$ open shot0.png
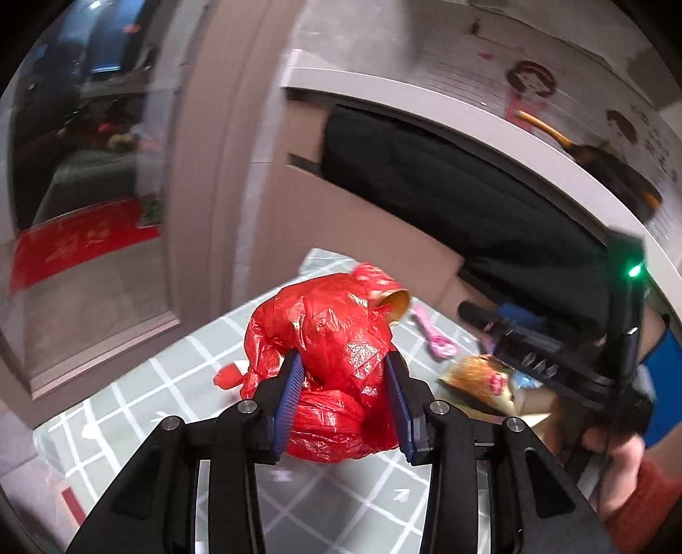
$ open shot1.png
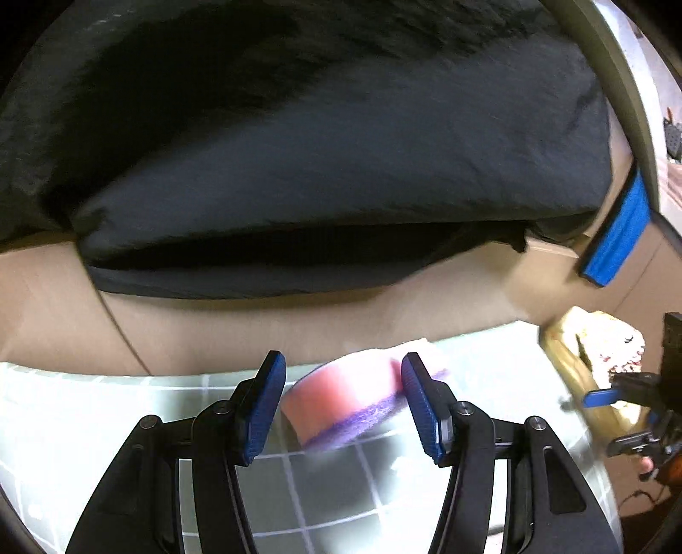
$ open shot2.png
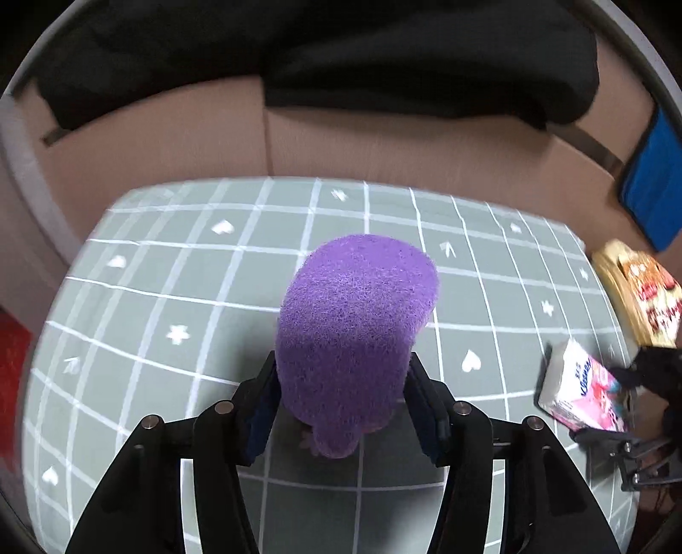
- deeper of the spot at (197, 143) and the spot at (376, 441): The spot at (197, 143)
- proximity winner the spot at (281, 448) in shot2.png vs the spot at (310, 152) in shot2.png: The spot at (281, 448) in shot2.png
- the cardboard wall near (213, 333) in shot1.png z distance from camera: 14.4 centimeters
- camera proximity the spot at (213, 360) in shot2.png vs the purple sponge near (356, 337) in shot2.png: The purple sponge near (356, 337) in shot2.png
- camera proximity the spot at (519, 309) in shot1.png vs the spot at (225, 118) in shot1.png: The spot at (225, 118) in shot1.png
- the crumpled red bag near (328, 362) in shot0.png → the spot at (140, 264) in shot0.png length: 102.0 centimeters
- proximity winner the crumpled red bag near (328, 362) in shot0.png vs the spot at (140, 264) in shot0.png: The crumpled red bag near (328, 362) in shot0.png
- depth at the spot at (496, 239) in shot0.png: 34.5 centimeters
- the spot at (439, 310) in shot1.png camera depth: 19.1 centimeters
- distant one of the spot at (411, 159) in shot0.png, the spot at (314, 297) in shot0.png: The spot at (411, 159) in shot0.png
